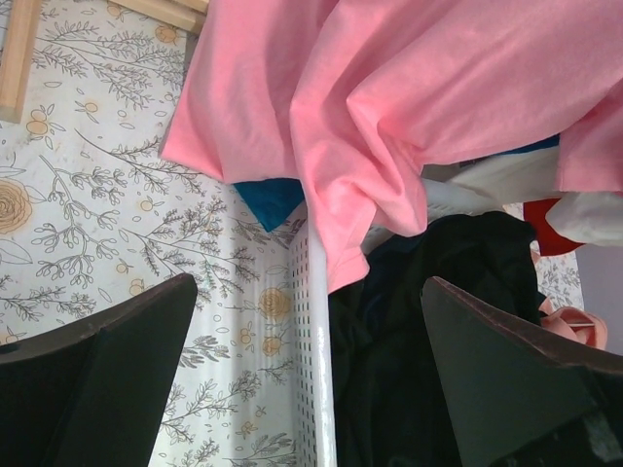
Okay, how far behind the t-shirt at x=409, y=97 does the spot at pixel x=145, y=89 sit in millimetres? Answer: Roughly 64 millimetres.
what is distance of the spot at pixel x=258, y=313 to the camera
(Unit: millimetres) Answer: Roughly 345 millimetres.
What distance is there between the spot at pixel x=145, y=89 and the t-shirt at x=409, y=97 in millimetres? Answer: Roughly 227 millimetres.
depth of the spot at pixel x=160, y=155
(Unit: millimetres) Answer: Roughly 325 millimetres.
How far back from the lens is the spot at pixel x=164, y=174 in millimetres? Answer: Roughly 324 millimetres.
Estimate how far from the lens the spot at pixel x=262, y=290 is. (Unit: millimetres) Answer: Roughly 352 millimetres.
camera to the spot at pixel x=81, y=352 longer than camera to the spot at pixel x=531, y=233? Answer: No.
